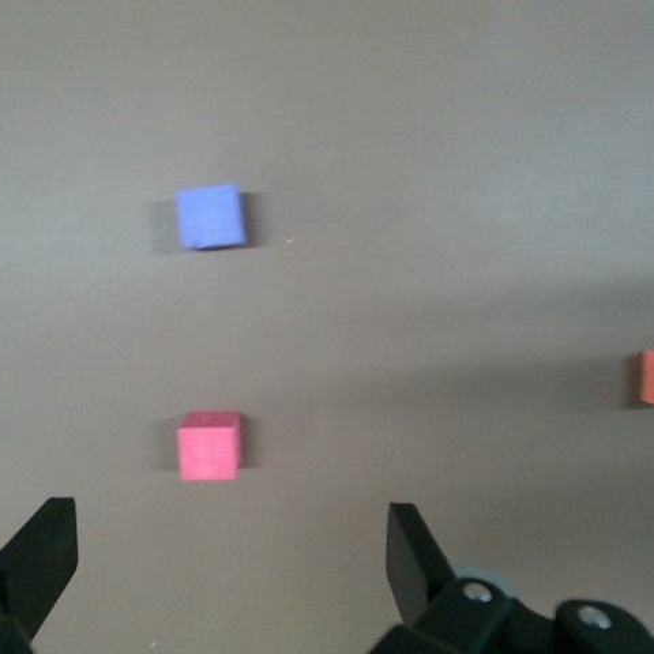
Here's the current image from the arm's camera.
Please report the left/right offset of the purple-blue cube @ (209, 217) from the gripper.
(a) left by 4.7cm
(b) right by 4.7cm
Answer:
a
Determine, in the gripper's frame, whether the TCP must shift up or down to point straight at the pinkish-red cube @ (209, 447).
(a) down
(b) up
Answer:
a
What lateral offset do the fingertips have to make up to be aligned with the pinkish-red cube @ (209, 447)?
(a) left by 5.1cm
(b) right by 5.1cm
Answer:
a
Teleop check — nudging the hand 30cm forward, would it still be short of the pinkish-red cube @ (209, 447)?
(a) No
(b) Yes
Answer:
b
